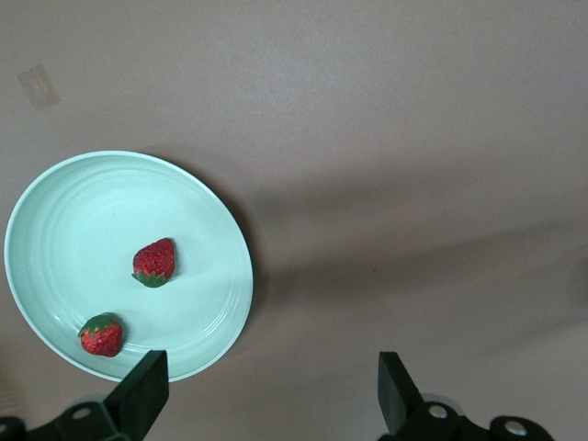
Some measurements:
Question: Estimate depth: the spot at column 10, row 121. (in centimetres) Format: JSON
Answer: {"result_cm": 28.1}

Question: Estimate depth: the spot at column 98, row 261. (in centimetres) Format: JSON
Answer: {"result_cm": 30.0}

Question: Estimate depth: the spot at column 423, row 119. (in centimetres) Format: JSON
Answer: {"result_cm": 27.0}

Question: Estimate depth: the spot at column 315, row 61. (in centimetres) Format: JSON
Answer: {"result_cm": 26.3}

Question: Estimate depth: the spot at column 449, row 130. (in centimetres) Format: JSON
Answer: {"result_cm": 27.1}

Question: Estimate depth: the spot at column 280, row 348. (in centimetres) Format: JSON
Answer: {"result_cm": 32.0}

